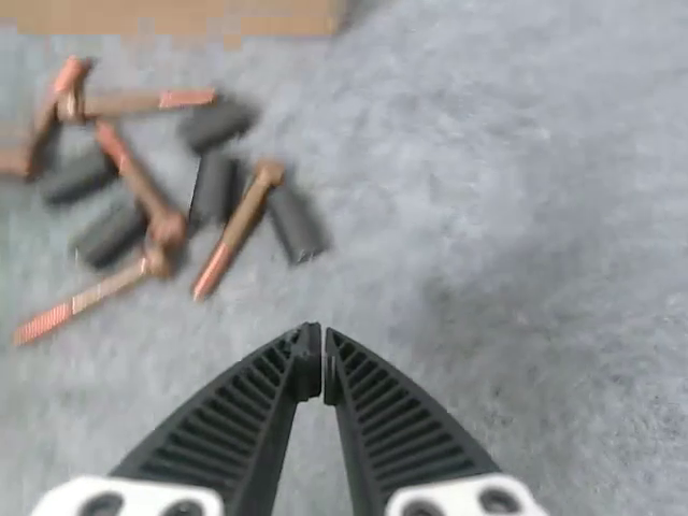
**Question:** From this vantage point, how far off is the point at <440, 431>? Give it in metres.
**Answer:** Approx. 0.09 metres

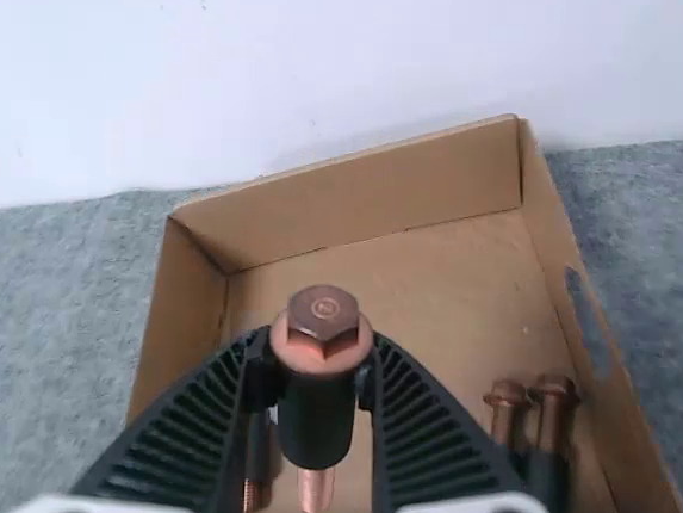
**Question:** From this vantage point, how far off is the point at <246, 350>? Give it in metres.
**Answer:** Approx. 0.12 metres

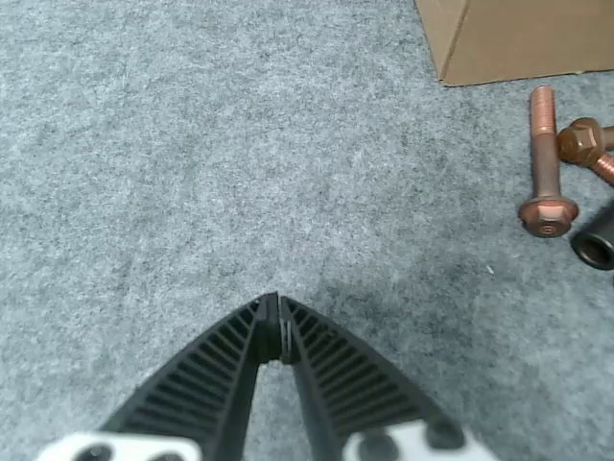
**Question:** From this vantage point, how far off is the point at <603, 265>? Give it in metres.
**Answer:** Approx. 0.17 metres

